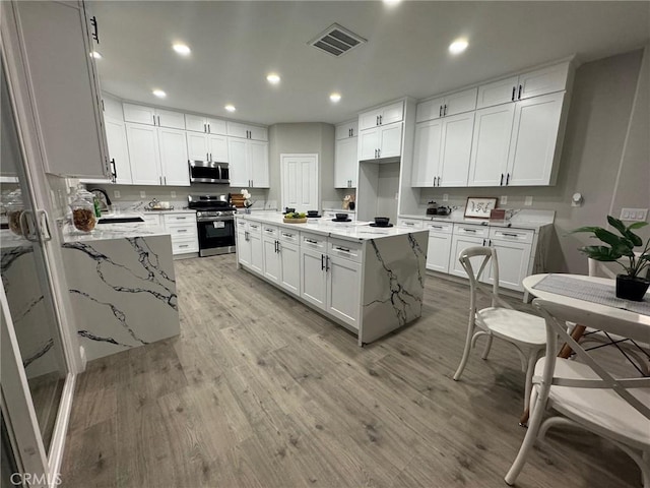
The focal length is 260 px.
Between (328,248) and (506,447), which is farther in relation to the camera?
(328,248)

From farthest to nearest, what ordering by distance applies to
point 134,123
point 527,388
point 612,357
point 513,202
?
point 134,123 → point 513,202 → point 612,357 → point 527,388

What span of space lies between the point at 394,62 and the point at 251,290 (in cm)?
319

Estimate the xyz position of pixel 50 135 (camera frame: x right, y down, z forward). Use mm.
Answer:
(-1632, -642, 1523)

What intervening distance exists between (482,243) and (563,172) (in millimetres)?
1238

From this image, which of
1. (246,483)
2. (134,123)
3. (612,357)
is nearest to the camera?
(246,483)

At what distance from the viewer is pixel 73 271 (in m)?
1.76

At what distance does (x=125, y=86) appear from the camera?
12.0 feet

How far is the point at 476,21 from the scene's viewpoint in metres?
2.22

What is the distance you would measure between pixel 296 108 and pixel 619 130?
14.0 ft

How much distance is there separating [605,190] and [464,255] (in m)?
2.68

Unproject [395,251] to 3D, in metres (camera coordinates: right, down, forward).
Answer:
(0.59, 0.06, 2.15)

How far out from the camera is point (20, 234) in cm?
123

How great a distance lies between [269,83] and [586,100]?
12.6 feet

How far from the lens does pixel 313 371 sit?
1.80 meters

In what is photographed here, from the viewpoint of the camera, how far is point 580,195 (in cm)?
301

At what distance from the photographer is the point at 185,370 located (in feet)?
5.87

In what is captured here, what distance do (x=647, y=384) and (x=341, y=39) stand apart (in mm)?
3100

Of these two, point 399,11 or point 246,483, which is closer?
point 246,483

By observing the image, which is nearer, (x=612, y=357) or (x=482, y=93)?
(x=612, y=357)

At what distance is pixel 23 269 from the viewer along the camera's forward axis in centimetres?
123

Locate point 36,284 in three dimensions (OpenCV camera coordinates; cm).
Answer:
(-152, 21, 135)

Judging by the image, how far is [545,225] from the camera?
3086 mm
